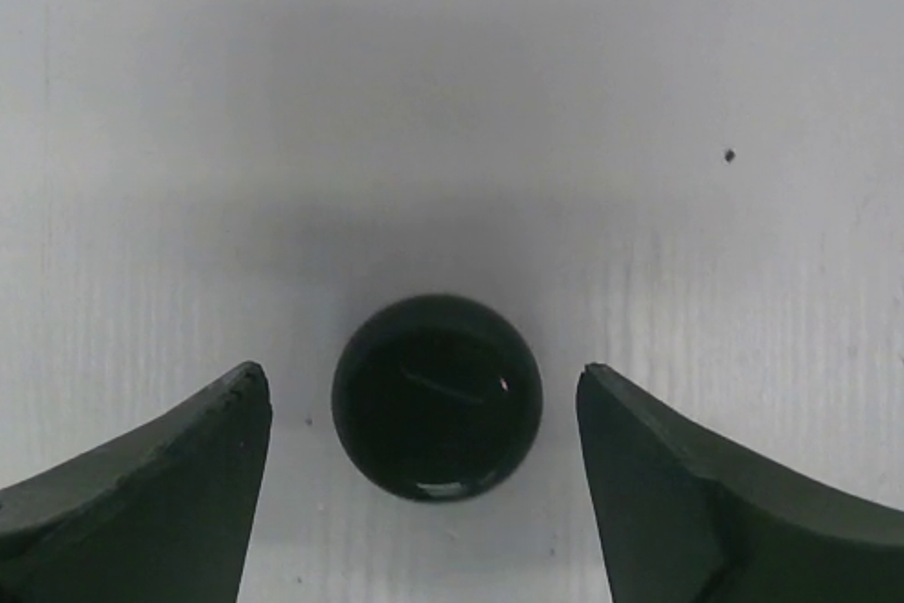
- How wide is the round black case where the fingers would close on it, in centimeters? Answer in JSON.
- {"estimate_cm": 4.8}
- Please tell me the depth of the round black case as seen from the camera. (Unit: centimeters) Answer in JSON.
- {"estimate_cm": 16.0}
